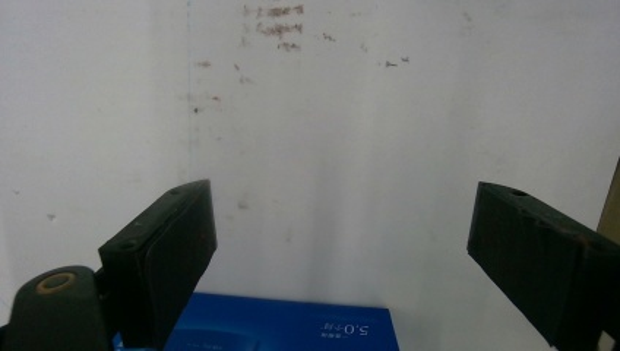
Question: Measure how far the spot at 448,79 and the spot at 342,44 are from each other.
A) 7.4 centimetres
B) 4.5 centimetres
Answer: A

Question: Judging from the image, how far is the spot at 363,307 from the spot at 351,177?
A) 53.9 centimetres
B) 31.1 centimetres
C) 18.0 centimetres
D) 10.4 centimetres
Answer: D

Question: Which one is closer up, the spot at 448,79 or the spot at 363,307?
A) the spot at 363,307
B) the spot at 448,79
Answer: B

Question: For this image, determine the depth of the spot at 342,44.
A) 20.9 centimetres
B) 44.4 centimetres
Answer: A

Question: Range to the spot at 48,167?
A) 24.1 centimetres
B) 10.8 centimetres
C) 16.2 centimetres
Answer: A

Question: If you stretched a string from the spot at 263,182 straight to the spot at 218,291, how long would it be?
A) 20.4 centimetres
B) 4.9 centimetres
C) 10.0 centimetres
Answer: C

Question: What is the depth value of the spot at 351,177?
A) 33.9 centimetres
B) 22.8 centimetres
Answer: B

